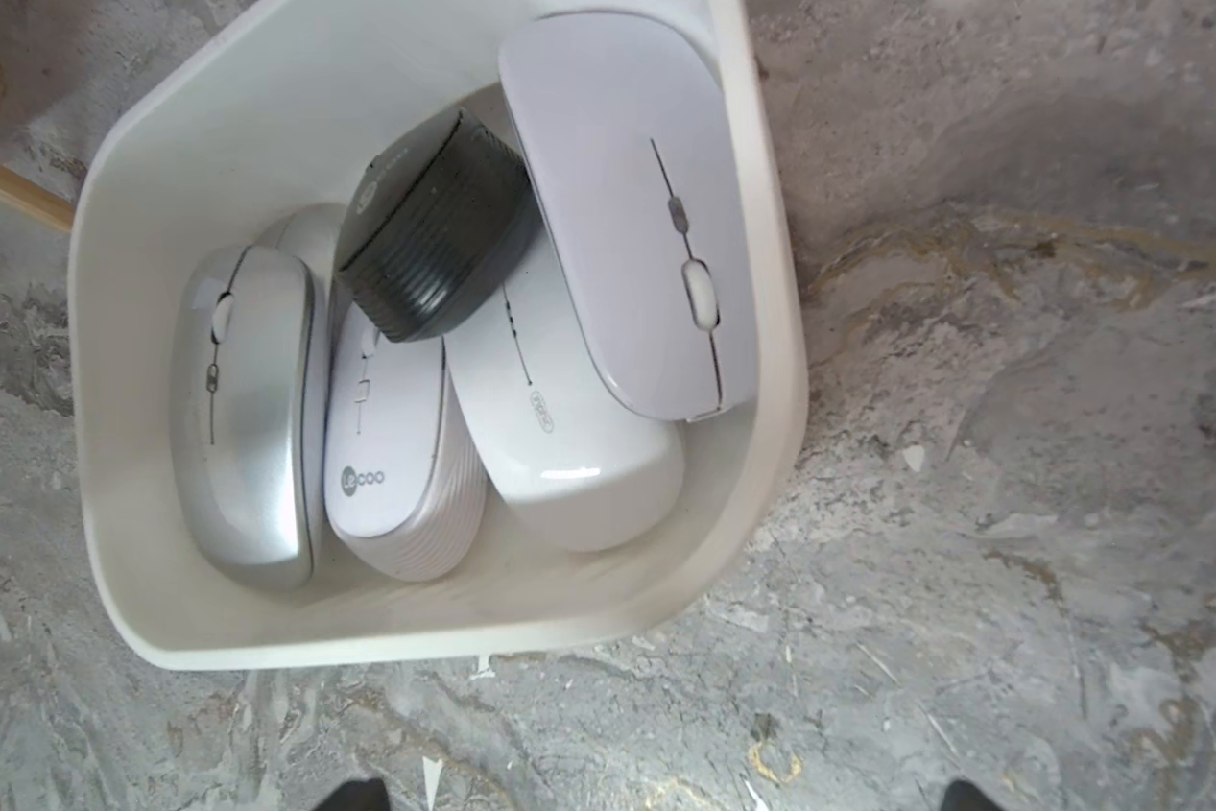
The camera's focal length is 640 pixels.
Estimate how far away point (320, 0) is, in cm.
16.5
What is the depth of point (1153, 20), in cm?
14.2
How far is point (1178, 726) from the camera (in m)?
0.139
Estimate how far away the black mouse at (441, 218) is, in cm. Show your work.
True span ≈ 5.6 cm
Opposite edges: (352, 302), (514, 150)
Span in the image = √((514 − 352)² + (302 − 150)²) = 222 px
Depth = focal length × true span ÷ span in the image = 640 × 5.6 ÷ 222 = 16.1 cm
